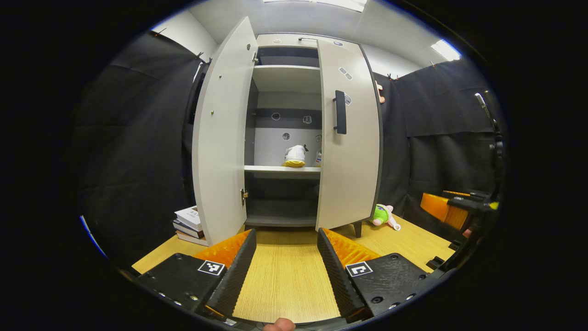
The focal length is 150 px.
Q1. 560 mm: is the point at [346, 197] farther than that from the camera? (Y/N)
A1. N

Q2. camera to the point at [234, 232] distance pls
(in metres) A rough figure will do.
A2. 0.32 m

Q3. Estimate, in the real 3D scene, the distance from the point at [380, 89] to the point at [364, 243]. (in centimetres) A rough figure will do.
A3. 120 cm

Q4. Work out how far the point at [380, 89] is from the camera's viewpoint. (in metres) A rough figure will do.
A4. 0.87 m

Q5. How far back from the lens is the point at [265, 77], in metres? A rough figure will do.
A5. 0.48 m

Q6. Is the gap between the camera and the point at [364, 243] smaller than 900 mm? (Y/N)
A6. Y

